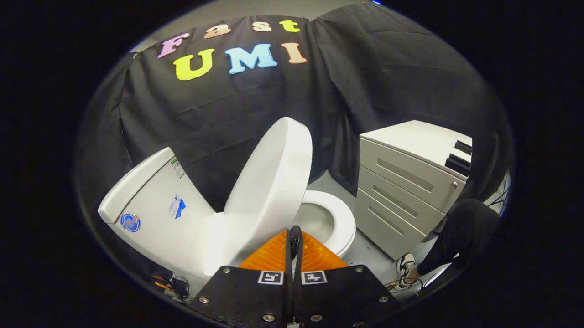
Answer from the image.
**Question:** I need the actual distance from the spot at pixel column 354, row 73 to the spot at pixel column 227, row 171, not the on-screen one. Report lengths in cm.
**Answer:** 121.2 cm

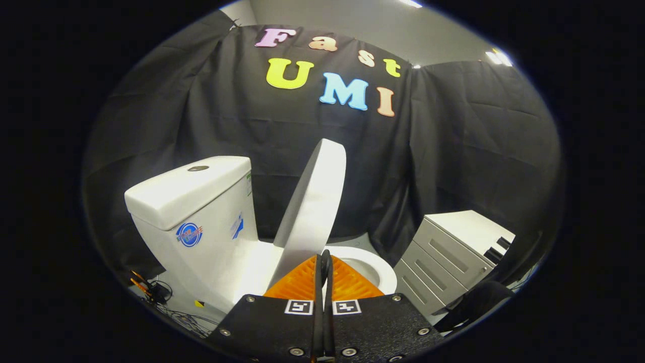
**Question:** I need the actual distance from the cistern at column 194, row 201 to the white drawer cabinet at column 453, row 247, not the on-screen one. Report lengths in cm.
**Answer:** 63.6 cm

